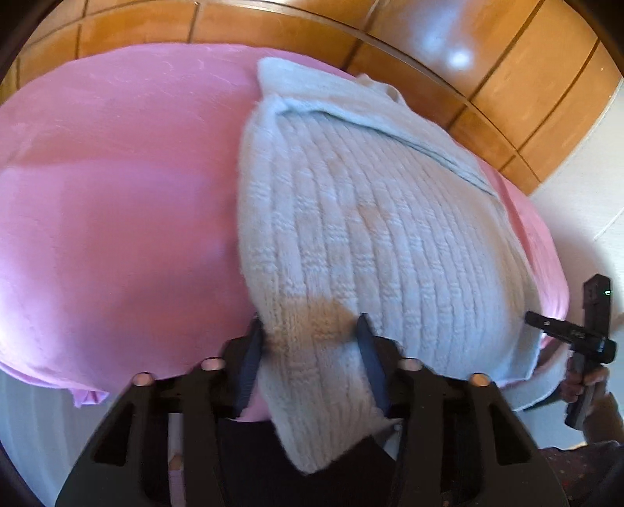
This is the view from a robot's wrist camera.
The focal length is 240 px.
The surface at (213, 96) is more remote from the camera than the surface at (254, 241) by 0.111 m.
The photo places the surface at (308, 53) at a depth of 0.426 m.
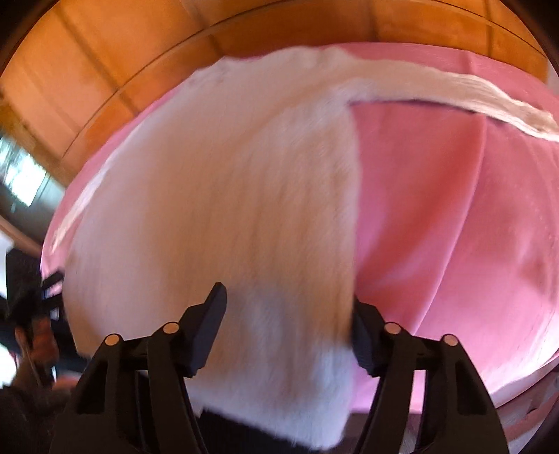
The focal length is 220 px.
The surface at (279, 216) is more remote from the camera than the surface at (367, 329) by 0.055 m.
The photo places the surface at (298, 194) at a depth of 0.132 m.
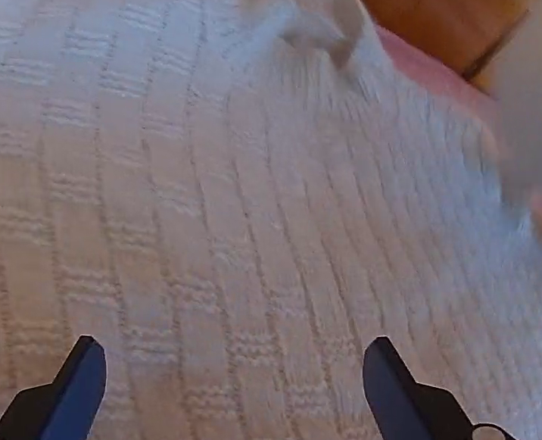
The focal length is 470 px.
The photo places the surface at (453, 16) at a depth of 0.515 m.
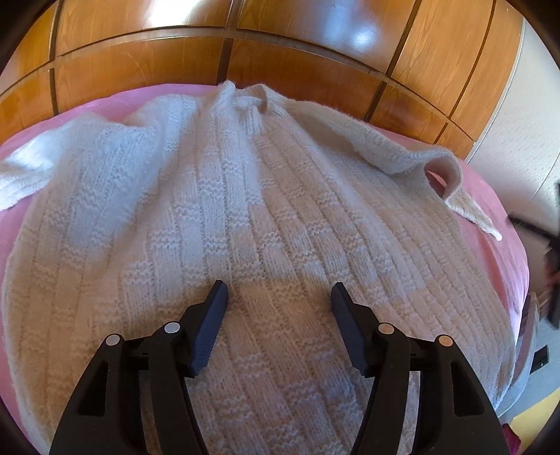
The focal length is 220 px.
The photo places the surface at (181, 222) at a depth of 0.120 m.
